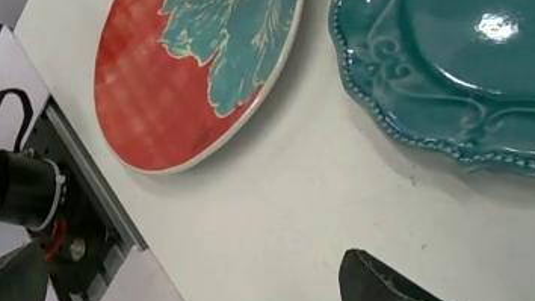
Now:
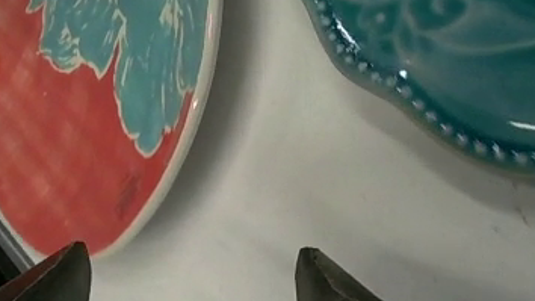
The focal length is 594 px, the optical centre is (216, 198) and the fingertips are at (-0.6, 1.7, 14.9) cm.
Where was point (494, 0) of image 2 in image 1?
[424, 74]
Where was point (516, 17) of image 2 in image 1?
[432, 84]
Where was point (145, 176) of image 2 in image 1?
[217, 128]
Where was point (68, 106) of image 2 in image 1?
[171, 79]
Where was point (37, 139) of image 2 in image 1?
[141, 95]
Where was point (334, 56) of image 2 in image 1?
[344, 81]
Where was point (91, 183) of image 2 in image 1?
[175, 129]
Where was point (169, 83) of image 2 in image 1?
[247, 78]
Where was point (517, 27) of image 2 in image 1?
[431, 88]
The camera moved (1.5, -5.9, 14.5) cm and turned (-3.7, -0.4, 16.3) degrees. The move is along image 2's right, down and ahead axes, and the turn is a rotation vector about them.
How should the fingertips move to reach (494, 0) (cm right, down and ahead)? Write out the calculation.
In image 1: (424, 74)
Lens distortion: small
Corrected for the turn = (424, 74) rotated by (3.7, 0.4, -16.3) degrees = (383, -22)
Disparity in x = 383 - 494 = -111 px
Pixels from centre = 383 - 216 = 167 px
Depth = (focal length × move right - pixels from centre × move ahead) / disparity = (594 × 1.5 - 167 × 14.5) / (-111) = (891 - 2421.5) / (-111) = -1530.5 / (-111) = 13.8 cm
Right of the camera = (x - centre x) × depth / focal length = (494 - 216) × 13.8 / 594 = 6.5 cm
Down from the camera = (y - centre y) × depth / focal length = (0 - 198) × 13.8 / 594 = -4.6 cm
From the fingertips = (right, down, depth) - fingertips = (6.5, -4.6, 13.8) - (-0.6, 1.7, 14.9) = (7.1, -6.3, -1.1) cm
Between the fingers? no
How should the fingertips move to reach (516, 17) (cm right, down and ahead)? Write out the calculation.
In image 1: (432, 84)
Lens distortion: small
Corrected for the turn = (432, 84) rotated by (3.7, 0.4, -16.3) degrees = (394, -14)
Disparity in x = 394 - 516 = -122 px
Pixels from centre = 394 - 216 = 178 px
Depth = (focal length × move right - pixels from centre × move ahead) / disparity = (594 × 1.5 - 178 × 14.5) / (-122) = (891 - 2581) / (-122) = -1690 / (-122) = 13.9 cm
Right of the camera = (x - centre x) × depth / focal length = (516 - 216) × 13.9 / 594 = 7.0 cm
Down from the camera = (y - centre y) × depth / focal length = (17 - 198) × 13.9 / 594 = -4.2 cm
From the fingertips = (right, down, depth) - fingertips = (7.0, -4.2, 13.9) - (-0.6, 1.7, 14.9) = (7.6, -5.9, -1.0) cm
Between the fingers? no
